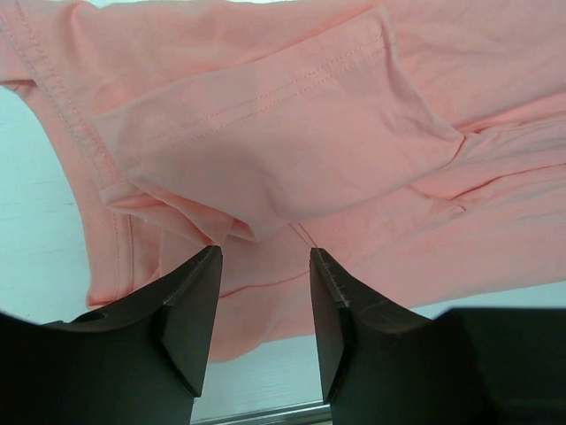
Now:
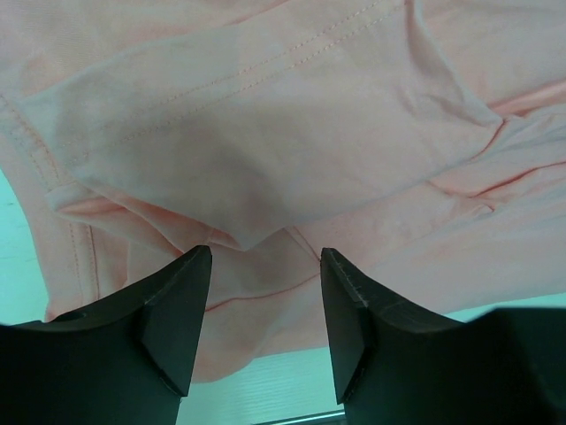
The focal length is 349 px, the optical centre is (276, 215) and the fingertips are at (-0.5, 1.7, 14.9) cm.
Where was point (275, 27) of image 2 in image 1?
[285, 64]
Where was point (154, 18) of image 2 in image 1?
[192, 57]
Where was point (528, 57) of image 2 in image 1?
[483, 88]
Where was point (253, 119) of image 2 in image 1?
[268, 134]
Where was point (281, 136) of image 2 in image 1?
[289, 147]
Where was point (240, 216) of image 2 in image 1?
[255, 211]
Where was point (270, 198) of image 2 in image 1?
[280, 196]
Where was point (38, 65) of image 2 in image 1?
[107, 90]
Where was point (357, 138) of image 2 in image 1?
[350, 150]
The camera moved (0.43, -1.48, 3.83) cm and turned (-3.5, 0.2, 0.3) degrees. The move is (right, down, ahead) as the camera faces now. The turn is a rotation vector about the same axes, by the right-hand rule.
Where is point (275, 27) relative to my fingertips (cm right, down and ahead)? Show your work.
In image 1: (285, 64)
Lens distortion: small
Without the rotation = (285, 64) rotated by (3.5, -0.2, -0.3) degrees = (283, 38)
Disparity in y = 38 - 27 = 11 px
Pixels from centre = 38 - 215 = -177 px
Depth = (focal length * move down - pixels from centre * move ahead) / disparity = (349 * (-1.48) - (-177) * 3.83) / 11 = (-516.52 - (-677.91)) / 11 = 161.39 / 11 = 14.7 cm
Right of the camera = (x - centre x) * depth / focal length = (275 - 276) * 14.7 / 349 = 0.0 cm
Down from the camera = (y - centre y) * depth / focal length = (27 - 215) * 14.7 / 349 = -7.9 cm
From the fingertips = (right, down, depth) - fingertips = (0.0, -7.9, 14.7) - (-0.5, 1.7, 14.9) = (0.5, -9.6, -0.2) cm
Between the fingers? no
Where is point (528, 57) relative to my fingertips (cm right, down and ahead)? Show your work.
In image 1: (483, 88)
Lens distortion: small
Without the rotation = (483, 88) rotated by (3.5, -0.2, -0.3) degrees = (486, 62)
Disparity in x = 486 - 528 = -42 px
Pixels from centre = 486 - 276 = 210 px
Depth = (focal length * move right - pixels from centre * move ahead) / disparity = (349 * 0.43 - 210 * 3.83) / (-42) = (150.07 - 804.3) / (-42) = -654.23 / (-42) = 15.6 cm
Right of the camera: about 11.5 cm
Down from the camera: about -7.2 cm
From the fingertips = (right, down, depth) - fingertips = (11.5, -7.2, 15.6) - (-0.5, 1.7, 14.9) = (12.0, -8.9, 0.7) cm
Between the fingers? no
